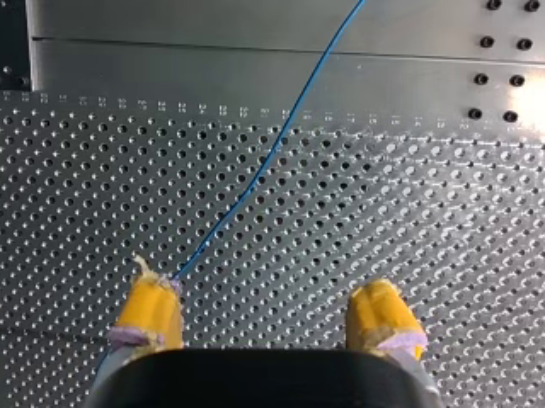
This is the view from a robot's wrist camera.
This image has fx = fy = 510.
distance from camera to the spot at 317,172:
49.2 cm
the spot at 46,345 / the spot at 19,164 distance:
21.2 cm
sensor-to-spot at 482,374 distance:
52.8 cm
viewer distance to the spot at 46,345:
58.0 cm
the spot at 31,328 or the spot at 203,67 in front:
the spot at 203,67
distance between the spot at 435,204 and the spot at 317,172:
11.4 cm
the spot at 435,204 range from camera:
48.8 cm
